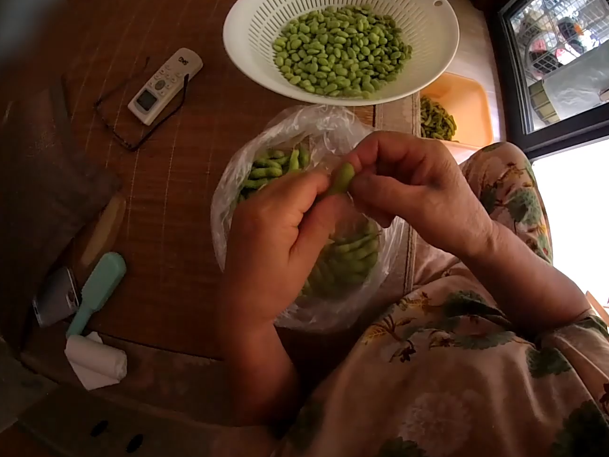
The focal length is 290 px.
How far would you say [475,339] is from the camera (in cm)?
21.7

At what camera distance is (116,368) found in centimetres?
31.4

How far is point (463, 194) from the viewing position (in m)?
0.184

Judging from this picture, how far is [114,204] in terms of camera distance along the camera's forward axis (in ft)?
1.174

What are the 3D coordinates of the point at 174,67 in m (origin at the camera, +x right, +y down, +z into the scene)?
(-0.202, -0.237, 0.352)

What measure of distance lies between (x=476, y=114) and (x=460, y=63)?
16.82 inches

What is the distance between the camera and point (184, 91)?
1.163 feet

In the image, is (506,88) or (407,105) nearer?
(407,105)

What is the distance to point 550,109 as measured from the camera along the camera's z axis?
0.862 metres

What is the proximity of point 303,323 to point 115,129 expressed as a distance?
402 mm

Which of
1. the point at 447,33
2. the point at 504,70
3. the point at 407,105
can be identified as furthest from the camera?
the point at 504,70

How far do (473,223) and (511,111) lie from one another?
3.328ft

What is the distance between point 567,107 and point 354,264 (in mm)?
1197

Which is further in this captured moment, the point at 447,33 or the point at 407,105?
the point at 407,105

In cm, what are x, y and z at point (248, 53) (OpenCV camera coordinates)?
(-7.1, -20.1, 28.6)

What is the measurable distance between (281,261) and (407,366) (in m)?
0.164

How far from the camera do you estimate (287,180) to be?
206 mm

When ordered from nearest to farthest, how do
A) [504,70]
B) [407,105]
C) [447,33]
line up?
[447,33], [407,105], [504,70]

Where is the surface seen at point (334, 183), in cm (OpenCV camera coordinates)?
(2.2, -3.3, 21.1)

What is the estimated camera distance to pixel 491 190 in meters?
0.423

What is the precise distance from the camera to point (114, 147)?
364 millimetres

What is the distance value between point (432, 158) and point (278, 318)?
9.43 inches

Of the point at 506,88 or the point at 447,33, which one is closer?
the point at 447,33
